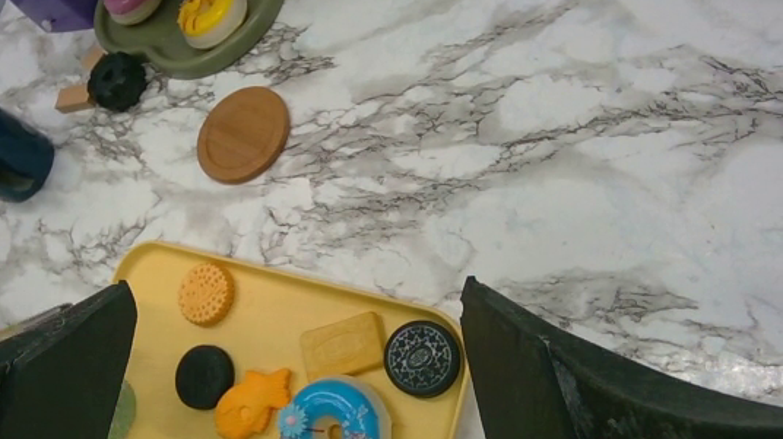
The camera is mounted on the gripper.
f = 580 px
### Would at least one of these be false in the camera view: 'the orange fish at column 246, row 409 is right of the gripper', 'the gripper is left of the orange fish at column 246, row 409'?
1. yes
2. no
1. yes

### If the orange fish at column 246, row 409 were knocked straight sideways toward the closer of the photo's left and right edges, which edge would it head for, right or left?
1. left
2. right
1. left

